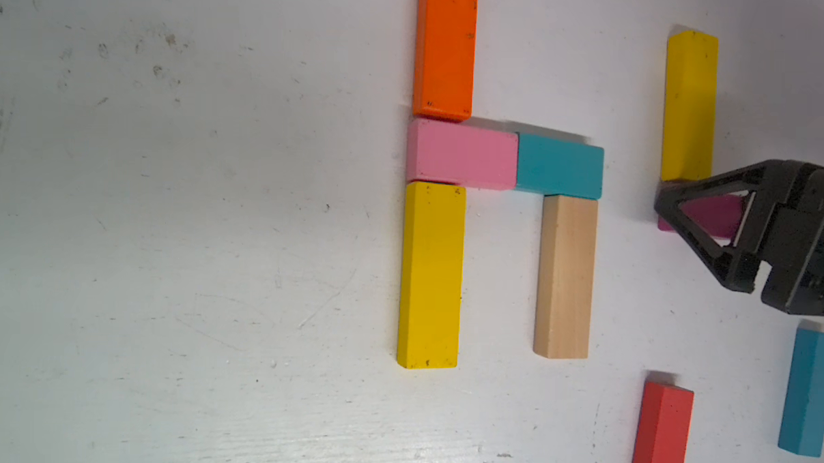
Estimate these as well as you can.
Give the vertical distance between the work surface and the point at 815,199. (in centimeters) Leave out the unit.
8.3
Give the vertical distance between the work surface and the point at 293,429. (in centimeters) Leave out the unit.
0.0
